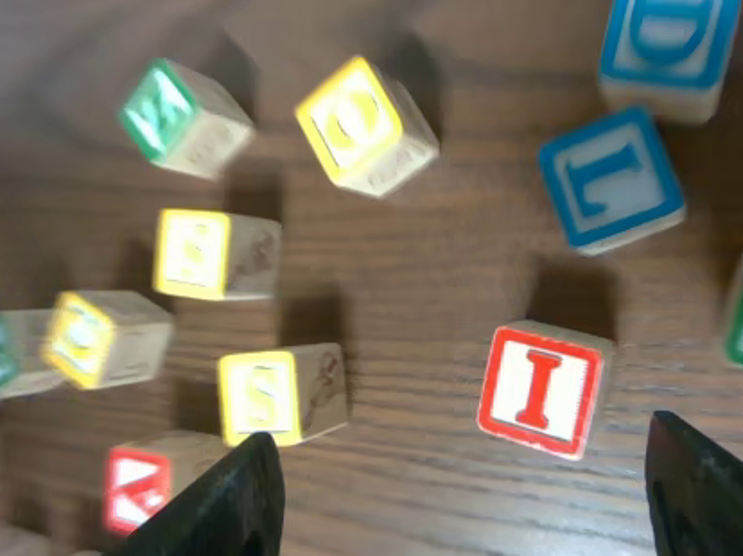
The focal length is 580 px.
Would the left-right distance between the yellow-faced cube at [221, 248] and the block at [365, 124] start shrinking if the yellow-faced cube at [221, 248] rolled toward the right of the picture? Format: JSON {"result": "yes"}
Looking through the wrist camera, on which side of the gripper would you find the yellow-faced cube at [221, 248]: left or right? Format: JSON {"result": "left"}
